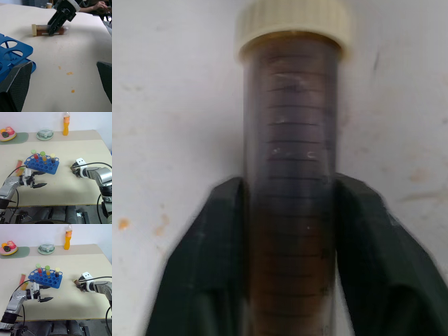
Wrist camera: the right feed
distance the brown tube seen at x=292, y=175 to the spot at pixel x=384, y=105 (mm) = 51
the spot at pixel x=326, y=322 or the spot at pixel x=217, y=113 farther away = spot at pixel x=217, y=113
distance from the spot at pixel x=324, y=223 to the spot at pixel x=386, y=164 (mm) = 39
